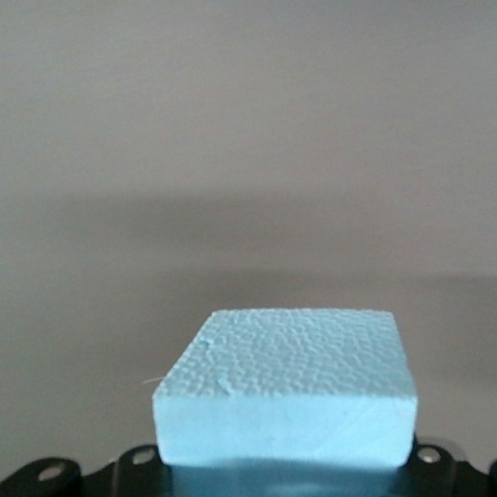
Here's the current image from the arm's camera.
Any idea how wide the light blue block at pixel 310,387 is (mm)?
Roughly 58 millimetres

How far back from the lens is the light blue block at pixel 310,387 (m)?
Roughly 0.107 metres

